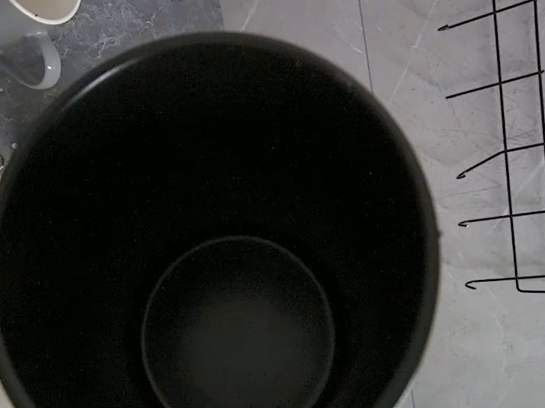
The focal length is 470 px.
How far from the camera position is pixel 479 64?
0.64 metres

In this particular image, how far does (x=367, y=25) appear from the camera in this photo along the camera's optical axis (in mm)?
678

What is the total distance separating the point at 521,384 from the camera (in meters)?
0.67

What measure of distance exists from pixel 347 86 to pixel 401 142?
1.3 centimetres

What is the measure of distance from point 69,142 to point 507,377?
0.73m

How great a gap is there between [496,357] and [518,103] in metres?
0.31

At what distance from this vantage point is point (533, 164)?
627mm

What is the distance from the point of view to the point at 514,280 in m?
0.66

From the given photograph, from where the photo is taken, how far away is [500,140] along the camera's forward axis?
0.64 meters

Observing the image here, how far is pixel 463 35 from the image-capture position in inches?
25.07

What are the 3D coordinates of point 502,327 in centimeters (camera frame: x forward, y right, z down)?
(67.1, 30.1, 15.9)

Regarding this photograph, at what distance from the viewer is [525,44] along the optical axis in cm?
61.3

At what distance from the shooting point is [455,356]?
702 millimetres

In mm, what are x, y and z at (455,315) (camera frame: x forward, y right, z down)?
(692, 249, 150)

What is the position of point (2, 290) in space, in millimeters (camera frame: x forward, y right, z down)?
(67, -43, 13)
